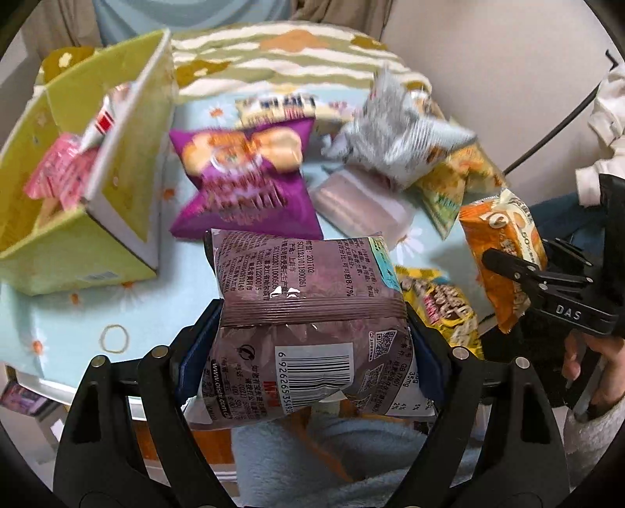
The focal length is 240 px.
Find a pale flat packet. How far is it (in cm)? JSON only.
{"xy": [363, 203], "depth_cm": 22.3}
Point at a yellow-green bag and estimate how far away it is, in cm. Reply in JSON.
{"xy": [453, 188], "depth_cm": 23.3}
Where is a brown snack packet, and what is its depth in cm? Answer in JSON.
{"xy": [309, 313], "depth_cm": 8.4}
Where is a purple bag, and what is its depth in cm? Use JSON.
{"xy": [242, 176], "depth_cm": 17.6}
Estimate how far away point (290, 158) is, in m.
0.18
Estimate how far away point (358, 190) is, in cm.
22.5
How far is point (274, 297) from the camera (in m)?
0.09
